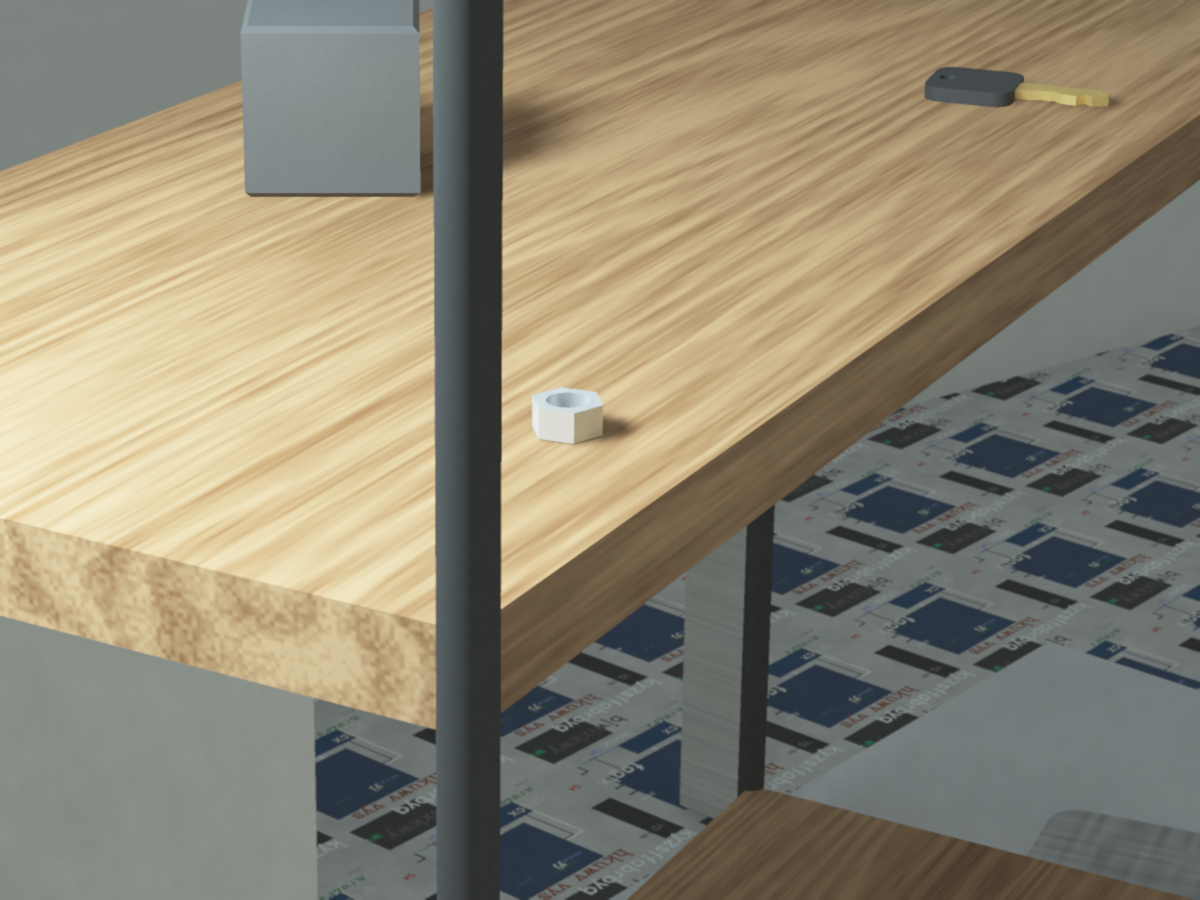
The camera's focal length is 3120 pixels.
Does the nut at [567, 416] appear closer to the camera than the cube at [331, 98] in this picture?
Yep
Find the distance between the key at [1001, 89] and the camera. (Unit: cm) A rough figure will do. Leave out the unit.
64
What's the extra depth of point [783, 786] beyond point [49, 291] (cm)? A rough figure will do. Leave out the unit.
246
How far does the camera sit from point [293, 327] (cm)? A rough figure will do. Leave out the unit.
50
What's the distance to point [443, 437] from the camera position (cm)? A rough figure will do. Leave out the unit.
38
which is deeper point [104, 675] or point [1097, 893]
point [104, 675]
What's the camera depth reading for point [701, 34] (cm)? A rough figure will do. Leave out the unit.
69
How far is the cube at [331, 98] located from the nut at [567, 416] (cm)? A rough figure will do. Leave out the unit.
13
